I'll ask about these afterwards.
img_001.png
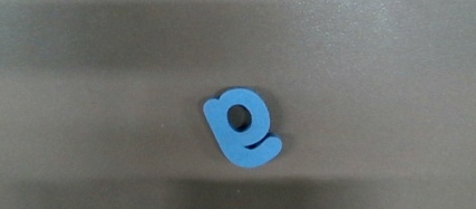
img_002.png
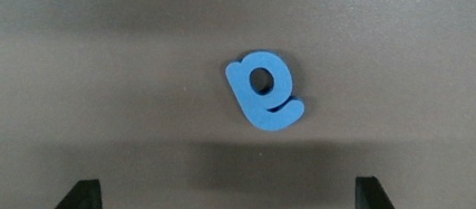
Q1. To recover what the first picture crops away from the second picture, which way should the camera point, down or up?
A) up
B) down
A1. B

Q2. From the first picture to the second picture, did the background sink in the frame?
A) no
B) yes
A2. A

